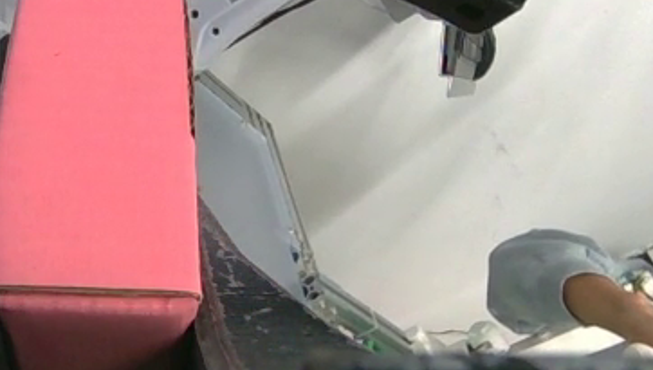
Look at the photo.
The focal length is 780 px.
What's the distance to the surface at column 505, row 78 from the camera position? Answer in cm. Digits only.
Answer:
162.5
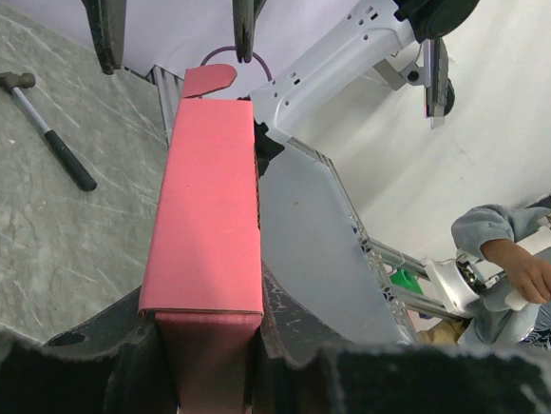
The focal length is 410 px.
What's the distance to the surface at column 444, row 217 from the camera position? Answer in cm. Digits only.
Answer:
210.8
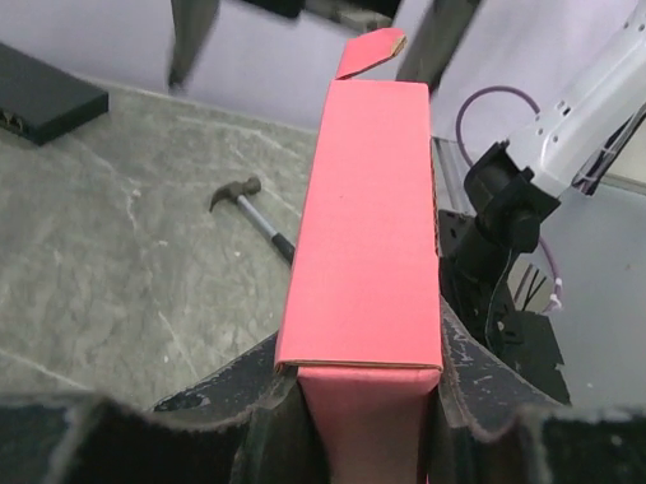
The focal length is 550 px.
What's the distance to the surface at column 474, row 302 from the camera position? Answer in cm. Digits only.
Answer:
56.2
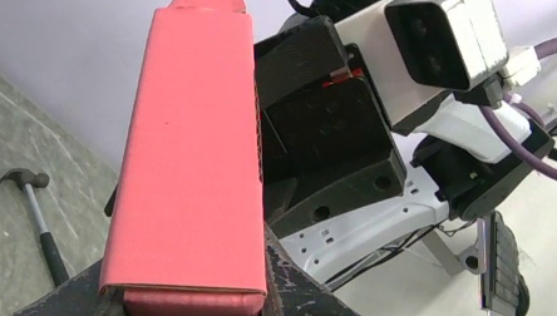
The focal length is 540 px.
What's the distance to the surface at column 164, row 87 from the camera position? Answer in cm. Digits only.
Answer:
11.2
